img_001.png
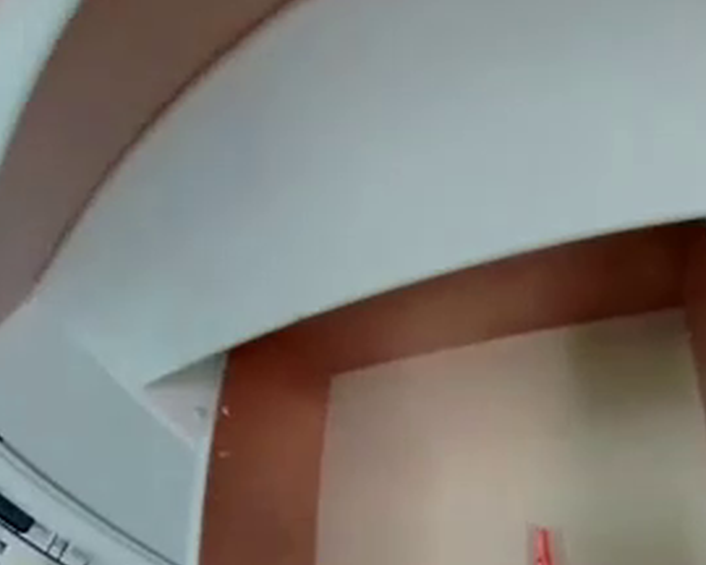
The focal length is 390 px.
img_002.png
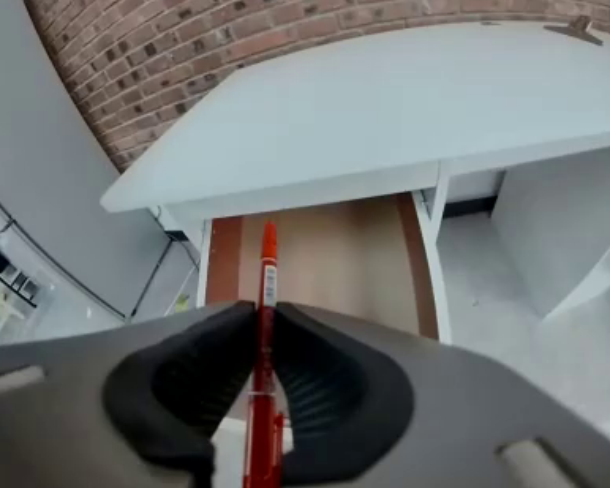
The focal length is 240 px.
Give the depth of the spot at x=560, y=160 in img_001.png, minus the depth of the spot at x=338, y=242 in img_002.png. -0.300 metres.
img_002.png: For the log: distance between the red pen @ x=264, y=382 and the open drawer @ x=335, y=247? Around 0.287 metres.
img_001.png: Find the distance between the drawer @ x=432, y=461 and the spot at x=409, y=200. Around 0.182 metres.
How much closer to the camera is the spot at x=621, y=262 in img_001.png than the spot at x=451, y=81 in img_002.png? 0.044 metres.
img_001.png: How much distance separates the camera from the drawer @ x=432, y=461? Around 0.229 metres.
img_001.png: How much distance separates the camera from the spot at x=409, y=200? Around 0.109 metres.
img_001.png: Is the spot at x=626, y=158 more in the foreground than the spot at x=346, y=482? Yes.
